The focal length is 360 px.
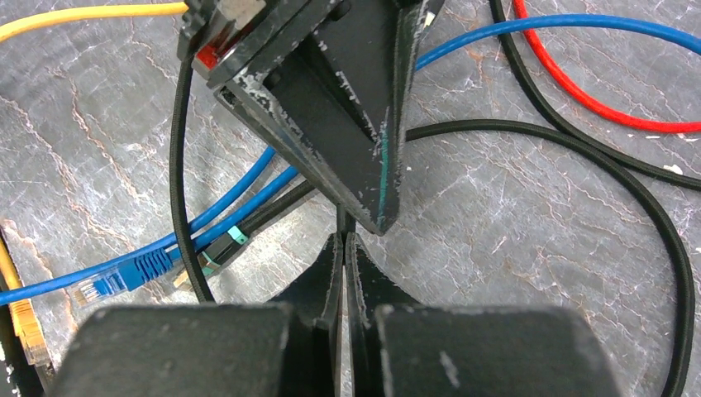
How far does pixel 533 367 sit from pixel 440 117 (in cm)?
19.9

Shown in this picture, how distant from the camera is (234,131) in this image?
8.47 inches

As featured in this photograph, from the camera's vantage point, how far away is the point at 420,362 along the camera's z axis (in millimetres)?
31

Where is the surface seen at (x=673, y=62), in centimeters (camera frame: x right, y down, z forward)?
(20.4, -8.6, 22.2)

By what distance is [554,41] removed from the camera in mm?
227

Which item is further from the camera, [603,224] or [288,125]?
[603,224]

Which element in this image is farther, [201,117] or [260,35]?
[201,117]

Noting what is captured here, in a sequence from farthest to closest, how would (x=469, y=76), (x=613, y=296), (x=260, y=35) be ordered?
(x=469, y=76), (x=613, y=296), (x=260, y=35)

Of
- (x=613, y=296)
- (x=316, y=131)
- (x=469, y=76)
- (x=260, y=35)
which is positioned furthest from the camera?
(x=469, y=76)

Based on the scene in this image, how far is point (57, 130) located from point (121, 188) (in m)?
0.058

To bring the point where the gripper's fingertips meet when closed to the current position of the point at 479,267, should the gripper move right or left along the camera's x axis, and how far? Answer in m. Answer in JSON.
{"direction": "right", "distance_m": 0.073}

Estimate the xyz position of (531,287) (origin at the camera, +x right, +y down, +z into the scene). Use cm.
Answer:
(9.9, 4.7, 19.2)

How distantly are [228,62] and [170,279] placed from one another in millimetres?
149

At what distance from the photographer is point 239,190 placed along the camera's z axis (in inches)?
7.63

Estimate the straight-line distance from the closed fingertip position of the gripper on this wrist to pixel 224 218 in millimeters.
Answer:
87

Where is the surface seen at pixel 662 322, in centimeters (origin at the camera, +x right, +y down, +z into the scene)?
(16.6, 6.5, 18.7)

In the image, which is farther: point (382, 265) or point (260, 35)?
point (382, 265)

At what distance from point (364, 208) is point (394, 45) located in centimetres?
5.8

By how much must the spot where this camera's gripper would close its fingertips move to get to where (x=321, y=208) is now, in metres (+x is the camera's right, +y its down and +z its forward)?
(-0.015, -0.012, 0.054)

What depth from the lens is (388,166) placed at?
13.5 cm

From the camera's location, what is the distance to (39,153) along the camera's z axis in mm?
213

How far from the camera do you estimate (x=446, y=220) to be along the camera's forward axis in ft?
0.659

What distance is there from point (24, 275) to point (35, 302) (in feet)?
0.055

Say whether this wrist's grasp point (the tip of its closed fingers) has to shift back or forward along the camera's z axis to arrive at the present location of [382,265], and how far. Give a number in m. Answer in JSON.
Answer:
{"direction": "forward", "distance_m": 0.046}

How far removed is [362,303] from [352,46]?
0.079 meters

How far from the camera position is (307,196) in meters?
0.205

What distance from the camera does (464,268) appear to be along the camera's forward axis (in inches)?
7.66
